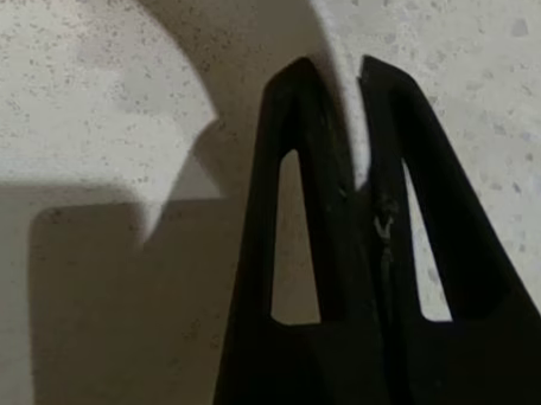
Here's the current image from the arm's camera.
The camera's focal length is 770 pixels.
camera-to-point (63, 275) distance (metres): 0.149
distance camera to point (521, 0) (metres): 0.190
lens-to-point (314, 84) distance (metres): 0.117
point (188, 346) z distance from camera (metres): 0.150
closer to camera (point (76, 270) vs point (506, 209)): point (76, 270)
point (314, 84) to point (188, 346) straight line (metres): 0.060
